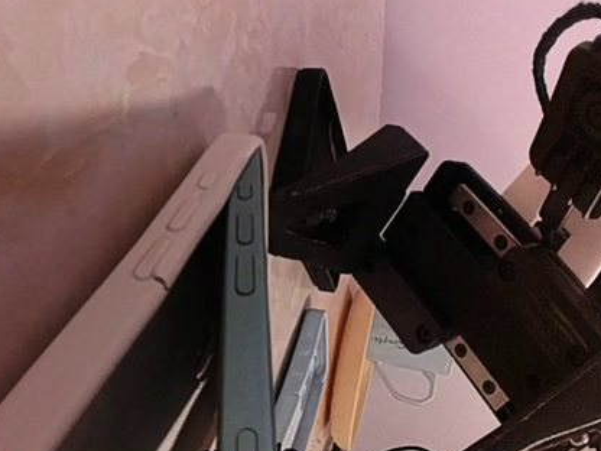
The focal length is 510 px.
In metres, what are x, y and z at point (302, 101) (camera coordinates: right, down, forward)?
(0.001, -0.055, 0.223)

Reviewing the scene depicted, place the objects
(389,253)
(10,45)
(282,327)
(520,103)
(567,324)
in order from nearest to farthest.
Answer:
(10,45) → (567,324) → (389,253) → (282,327) → (520,103)

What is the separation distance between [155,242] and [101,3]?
0.155 feet

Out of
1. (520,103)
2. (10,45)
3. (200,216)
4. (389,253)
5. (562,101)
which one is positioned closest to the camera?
(10,45)

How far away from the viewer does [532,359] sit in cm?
17.2

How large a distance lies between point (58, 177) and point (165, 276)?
0.026m

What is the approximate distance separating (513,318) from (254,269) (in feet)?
0.416

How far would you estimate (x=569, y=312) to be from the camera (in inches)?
6.45

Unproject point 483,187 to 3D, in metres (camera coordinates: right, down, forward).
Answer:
(0.074, -0.015, 0.197)

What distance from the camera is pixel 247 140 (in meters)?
0.124

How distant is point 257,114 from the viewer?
18.1cm

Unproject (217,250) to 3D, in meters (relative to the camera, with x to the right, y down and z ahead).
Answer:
(-0.017, 0.005, 0.103)

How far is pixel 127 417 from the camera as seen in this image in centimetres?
7.7

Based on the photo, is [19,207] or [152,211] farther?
[152,211]

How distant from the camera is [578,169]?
0.145m

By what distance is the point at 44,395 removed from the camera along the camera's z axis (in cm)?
6.1

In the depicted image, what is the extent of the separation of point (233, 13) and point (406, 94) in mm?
591

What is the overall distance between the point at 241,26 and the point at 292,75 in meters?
0.066

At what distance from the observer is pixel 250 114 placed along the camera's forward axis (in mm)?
174

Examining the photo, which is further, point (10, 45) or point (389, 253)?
point (389, 253)

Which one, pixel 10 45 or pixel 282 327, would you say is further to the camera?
pixel 282 327

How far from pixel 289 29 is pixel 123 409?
17.7cm

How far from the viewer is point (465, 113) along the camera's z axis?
68.3 cm
